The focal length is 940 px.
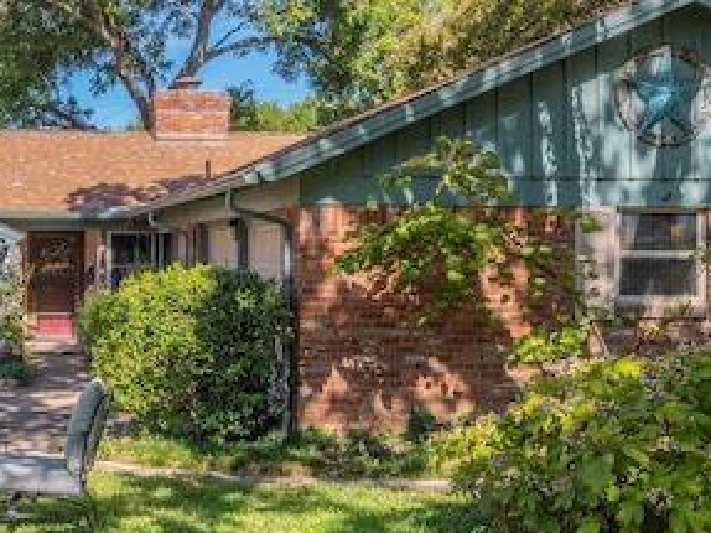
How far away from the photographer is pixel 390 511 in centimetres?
712

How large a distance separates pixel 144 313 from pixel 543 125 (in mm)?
4452

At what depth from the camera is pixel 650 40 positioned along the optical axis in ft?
32.8

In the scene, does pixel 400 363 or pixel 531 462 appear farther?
pixel 400 363

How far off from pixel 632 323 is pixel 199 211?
7621mm

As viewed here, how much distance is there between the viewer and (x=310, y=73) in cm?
2939

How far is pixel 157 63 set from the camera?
29085 mm

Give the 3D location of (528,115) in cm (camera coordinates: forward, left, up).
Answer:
(979, -173, 153)

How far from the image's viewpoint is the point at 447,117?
31.5 ft

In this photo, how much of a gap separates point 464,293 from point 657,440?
3849 mm

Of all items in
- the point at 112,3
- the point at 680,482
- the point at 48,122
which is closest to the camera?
the point at 680,482

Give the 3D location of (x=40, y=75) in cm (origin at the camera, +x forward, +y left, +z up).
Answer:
(2825, 970, 587)

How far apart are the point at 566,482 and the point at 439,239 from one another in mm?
3107

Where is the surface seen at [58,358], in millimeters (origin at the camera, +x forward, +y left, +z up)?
(17289, 5638, -1737)

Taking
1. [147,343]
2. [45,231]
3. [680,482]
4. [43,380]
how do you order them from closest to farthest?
[680,482] → [147,343] → [43,380] → [45,231]

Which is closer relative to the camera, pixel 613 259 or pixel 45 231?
pixel 613 259

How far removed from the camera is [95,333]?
375 inches

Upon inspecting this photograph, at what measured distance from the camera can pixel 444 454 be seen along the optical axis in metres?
6.81

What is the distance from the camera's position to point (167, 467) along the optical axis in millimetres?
8473

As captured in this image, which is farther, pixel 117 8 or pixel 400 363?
pixel 117 8

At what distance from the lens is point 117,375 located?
8.98 meters

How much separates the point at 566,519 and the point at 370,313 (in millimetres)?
3952

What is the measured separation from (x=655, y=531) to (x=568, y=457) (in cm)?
73
